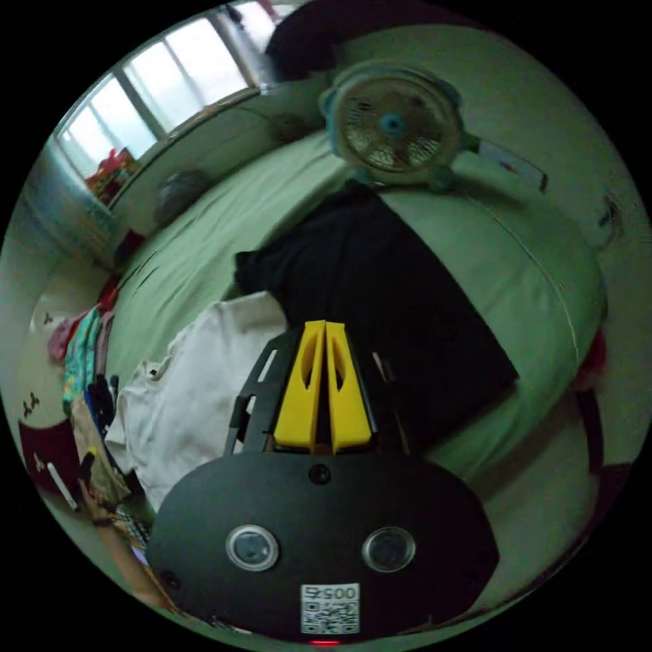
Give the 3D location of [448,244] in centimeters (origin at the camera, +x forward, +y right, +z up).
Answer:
(26.9, 20.7, 14.9)

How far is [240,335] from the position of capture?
29.7 centimetres

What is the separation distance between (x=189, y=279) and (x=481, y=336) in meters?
0.650

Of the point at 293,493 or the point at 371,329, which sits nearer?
the point at 293,493

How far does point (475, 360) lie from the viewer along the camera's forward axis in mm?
186

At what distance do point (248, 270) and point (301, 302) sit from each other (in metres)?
0.128

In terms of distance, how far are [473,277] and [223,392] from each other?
437mm

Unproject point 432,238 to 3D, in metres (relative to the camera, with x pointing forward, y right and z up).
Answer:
(0.281, 0.184, 0.163)

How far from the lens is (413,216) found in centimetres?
31.0

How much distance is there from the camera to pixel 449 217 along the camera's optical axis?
11.35 inches

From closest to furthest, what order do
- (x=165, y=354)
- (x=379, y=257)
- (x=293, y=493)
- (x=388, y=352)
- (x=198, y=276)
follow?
(x=293, y=493), (x=388, y=352), (x=379, y=257), (x=165, y=354), (x=198, y=276)

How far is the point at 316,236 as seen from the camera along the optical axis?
31.7cm

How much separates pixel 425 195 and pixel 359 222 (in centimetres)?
19.7

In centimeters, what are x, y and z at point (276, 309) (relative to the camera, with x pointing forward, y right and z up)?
(27.9, -7.7, 3.3)

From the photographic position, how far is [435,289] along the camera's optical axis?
0.758 ft

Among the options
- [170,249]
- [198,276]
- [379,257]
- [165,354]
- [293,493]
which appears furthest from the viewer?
[170,249]

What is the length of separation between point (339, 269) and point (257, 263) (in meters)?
0.155

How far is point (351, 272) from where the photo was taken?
26.8cm

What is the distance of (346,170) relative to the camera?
1.355ft

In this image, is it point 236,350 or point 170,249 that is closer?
point 236,350

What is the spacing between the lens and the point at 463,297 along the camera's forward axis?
219 mm

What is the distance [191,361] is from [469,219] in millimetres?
602

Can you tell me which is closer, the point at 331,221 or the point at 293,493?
the point at 293,493
